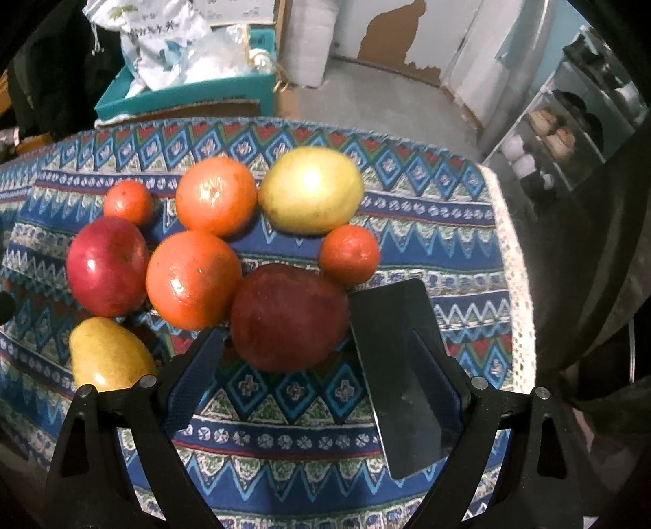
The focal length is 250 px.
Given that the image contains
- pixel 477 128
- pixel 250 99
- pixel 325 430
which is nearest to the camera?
pixel 325 430

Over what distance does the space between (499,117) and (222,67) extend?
3.858 feet

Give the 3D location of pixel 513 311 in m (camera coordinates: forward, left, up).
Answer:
(0.187, -0.196, -0.048)

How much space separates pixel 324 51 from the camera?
737mm

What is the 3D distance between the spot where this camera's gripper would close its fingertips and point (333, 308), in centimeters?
1.6

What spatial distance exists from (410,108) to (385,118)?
0.238 m

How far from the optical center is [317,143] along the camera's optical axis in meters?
0.229

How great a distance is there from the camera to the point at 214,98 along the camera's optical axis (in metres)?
0.336

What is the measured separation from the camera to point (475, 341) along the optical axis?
0.185 m

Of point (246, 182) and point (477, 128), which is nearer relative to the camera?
point (246, 182)

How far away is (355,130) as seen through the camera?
0.244 meters

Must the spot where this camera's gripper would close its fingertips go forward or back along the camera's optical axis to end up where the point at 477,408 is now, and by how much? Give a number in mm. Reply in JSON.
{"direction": "back", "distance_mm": 73}

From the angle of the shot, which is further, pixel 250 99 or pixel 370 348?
pixel 250 99

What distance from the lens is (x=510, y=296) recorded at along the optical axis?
0.192 m

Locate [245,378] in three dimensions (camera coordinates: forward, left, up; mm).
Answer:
(164, 50, -84)

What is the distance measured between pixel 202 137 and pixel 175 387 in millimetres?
235

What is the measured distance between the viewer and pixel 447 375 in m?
0.074

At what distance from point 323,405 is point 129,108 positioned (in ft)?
1.716

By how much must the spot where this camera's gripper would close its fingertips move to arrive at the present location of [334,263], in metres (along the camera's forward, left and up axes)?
(0.048, -0.013, 0.037)

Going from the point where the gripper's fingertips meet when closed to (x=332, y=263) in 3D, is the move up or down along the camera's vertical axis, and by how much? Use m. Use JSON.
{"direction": "up", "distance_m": 0.036}

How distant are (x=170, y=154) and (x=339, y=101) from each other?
0.924m

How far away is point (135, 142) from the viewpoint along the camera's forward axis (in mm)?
204

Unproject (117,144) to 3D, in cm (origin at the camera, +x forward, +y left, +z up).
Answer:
(20.1, 23.1, 13.9)

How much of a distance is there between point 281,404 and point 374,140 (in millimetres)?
261

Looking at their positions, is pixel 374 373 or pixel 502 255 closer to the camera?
pixel 374 373

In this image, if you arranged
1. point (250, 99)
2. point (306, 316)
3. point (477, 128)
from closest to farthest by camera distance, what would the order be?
point (306, 316) < point (250, 99) < point (477, 128)

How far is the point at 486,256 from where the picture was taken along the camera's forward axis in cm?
21.6
